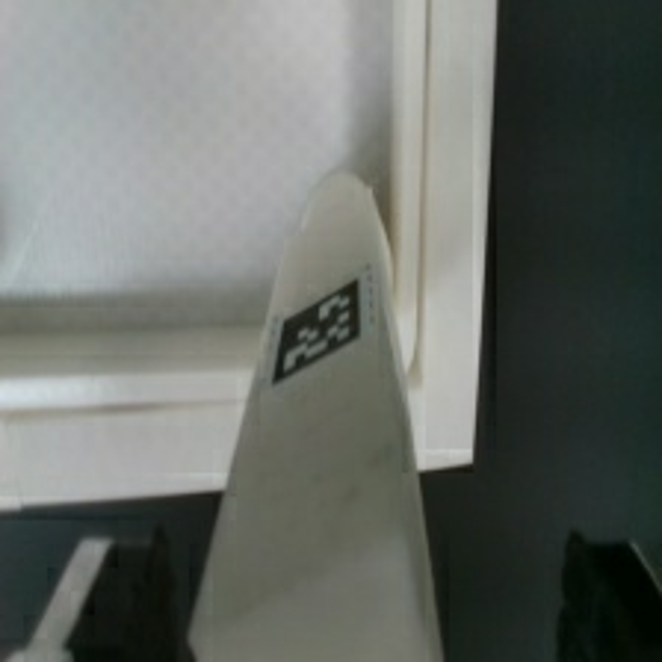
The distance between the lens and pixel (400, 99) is 5.8 inches.
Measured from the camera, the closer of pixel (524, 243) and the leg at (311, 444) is the leg at (311, 444).
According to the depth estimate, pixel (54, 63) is 6.6 inches from the camera.
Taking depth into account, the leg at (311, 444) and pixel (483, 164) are 4.0 inches apart.
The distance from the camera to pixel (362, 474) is 2.6 inches.
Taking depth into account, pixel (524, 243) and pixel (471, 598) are 3.9 inches apart.
